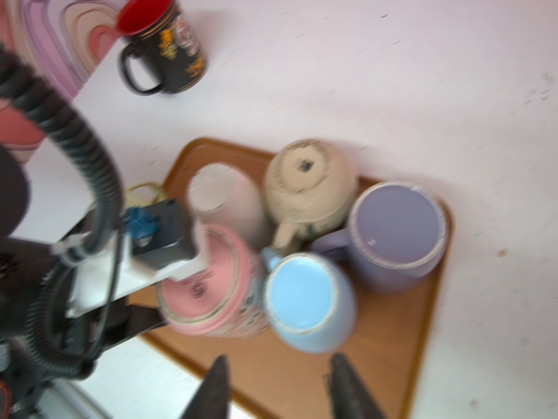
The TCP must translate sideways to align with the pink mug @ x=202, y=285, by 2.5 in left.
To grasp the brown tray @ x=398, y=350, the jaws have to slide right.
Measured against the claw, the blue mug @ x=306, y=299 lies right.
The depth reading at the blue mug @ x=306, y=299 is 8.4 in.
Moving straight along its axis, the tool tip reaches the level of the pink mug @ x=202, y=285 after 4.4 in.
